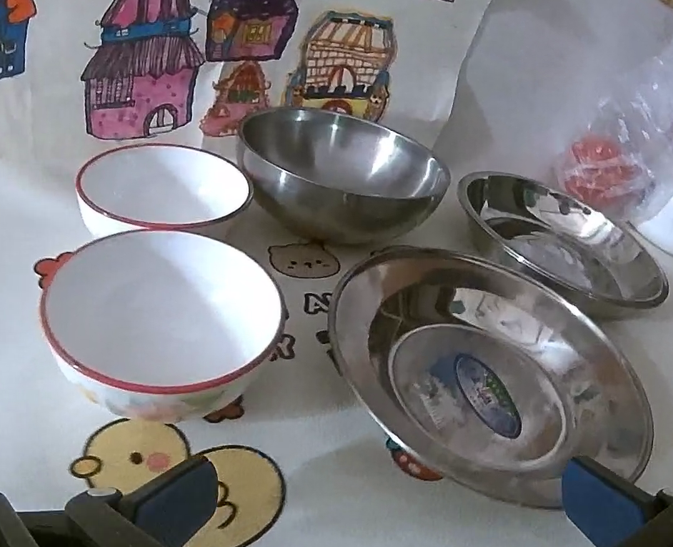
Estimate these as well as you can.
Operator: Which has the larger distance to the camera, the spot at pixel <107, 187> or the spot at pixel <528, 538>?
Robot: the spot at pixel <107, 187>
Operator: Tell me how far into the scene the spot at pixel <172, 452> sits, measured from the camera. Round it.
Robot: 17 cm
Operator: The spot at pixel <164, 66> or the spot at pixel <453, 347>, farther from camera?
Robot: the spot at pixel <164, 66>
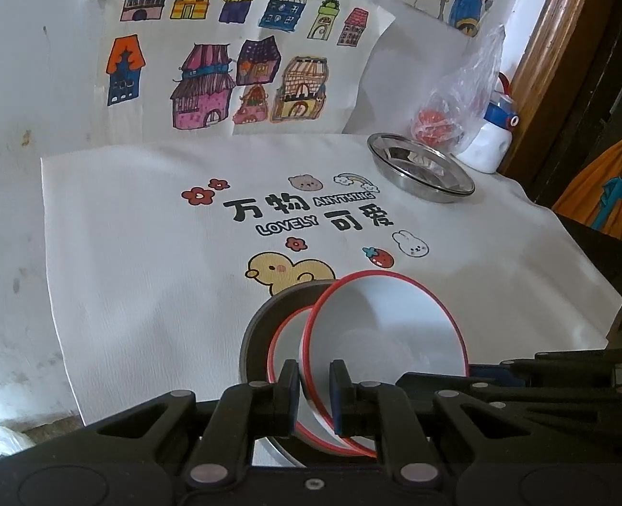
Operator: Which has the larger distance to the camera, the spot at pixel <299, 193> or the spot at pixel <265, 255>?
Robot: the spot at pixel <299, 193>
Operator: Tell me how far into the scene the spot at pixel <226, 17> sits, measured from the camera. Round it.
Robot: 34 cm
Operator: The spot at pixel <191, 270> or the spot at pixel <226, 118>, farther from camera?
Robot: the spot at pixel <226, 118>
